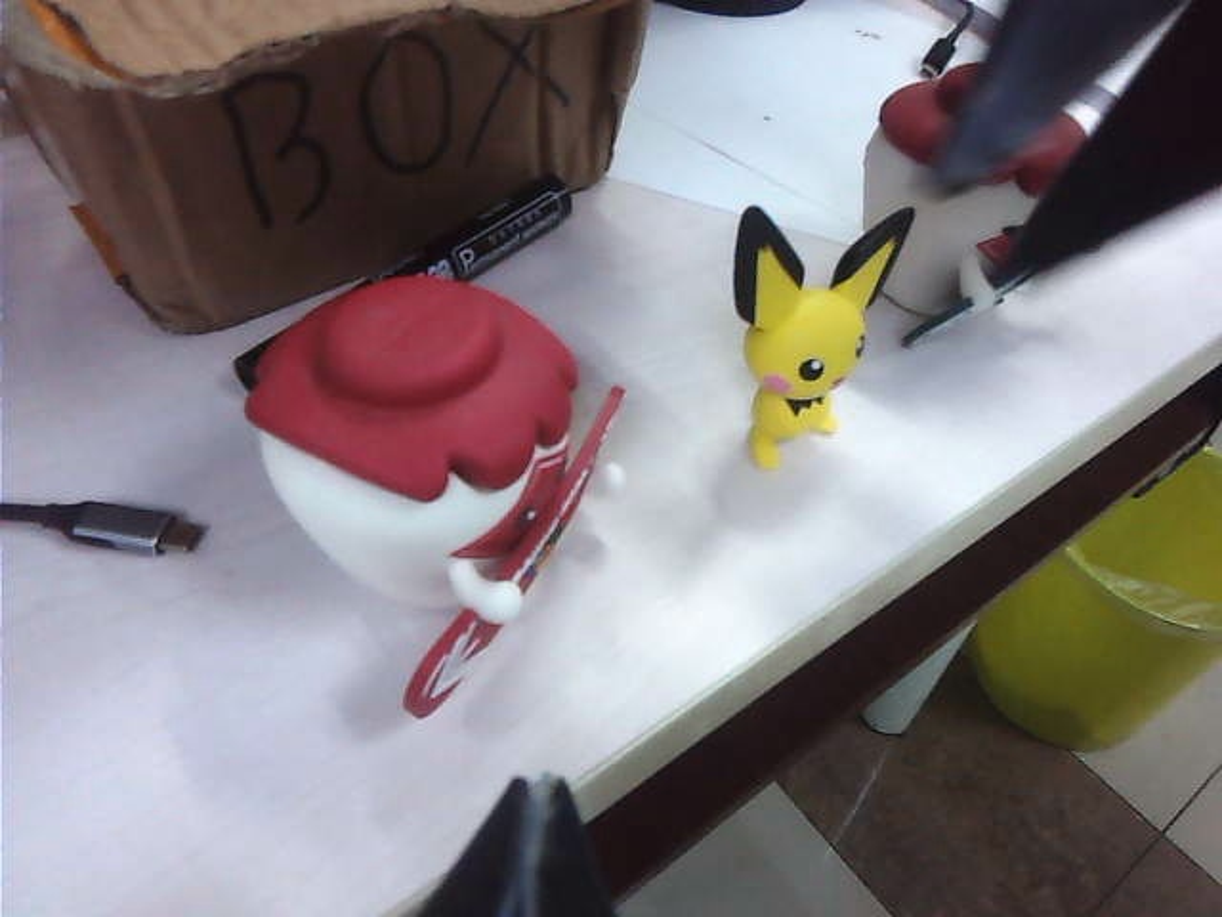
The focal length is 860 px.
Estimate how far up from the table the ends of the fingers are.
Approximately 85 mm.
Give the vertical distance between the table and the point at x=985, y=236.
Approximately 41 mm.
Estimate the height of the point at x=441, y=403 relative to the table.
Approximately 67 mm.
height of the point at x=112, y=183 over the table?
Approximately 55 mm.
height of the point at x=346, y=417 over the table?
Approximately 66 mm.
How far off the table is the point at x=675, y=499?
Approximately 0 mm.
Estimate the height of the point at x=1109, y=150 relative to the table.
Approximately 115 mm.
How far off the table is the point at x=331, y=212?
Approximately 27 mm.
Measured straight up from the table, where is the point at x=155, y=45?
Approximately 116 mm.
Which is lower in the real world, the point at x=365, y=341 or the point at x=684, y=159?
The point at x=684, y=159.
